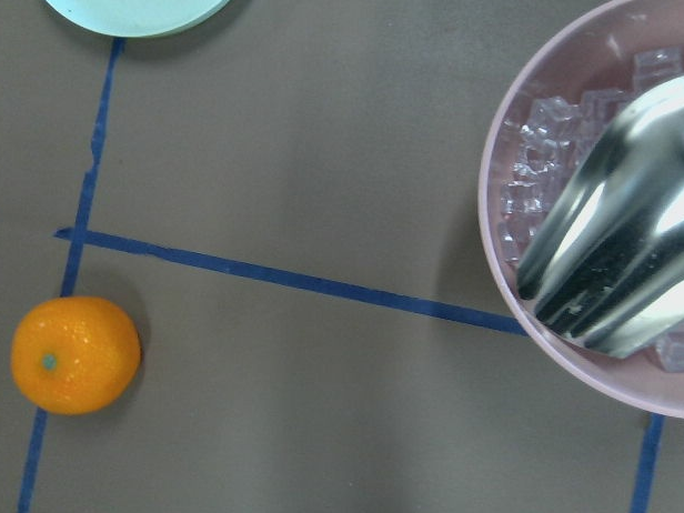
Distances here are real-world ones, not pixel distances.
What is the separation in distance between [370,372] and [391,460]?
59mm

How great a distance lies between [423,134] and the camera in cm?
34.4

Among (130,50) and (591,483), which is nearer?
(591,483)

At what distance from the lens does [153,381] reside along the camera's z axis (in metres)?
0.36

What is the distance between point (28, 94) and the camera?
14.81 inches

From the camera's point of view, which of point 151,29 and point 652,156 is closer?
point 652,156

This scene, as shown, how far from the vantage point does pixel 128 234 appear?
0.36m

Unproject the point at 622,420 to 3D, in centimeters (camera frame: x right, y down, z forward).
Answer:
(17.8, 10.4, 32.6)

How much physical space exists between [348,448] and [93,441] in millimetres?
181

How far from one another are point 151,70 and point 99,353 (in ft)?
0.66

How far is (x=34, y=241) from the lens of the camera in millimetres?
372

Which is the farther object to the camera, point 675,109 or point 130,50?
point 130,50

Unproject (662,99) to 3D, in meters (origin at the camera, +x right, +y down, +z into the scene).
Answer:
(0.147, -0.072, 0.235)

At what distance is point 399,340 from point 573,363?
0.397 feet

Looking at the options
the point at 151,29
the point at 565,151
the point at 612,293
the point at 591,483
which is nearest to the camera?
the point at 612,293

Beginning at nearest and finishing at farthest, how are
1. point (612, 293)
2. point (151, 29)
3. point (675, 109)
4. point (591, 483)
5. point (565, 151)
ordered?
point (675, 109), point (612, 293), point (565, 151), point (591, 483), point (151, 29)

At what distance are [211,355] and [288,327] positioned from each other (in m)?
0.06

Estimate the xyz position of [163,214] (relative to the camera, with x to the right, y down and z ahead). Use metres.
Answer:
(-0.126, -0.029, 0.362)

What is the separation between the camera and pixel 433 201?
34.2cm

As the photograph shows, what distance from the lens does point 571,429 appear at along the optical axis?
329 mm

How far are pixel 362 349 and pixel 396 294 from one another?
0.04 meters

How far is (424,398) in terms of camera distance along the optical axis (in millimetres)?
340

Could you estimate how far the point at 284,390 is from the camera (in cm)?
35.0
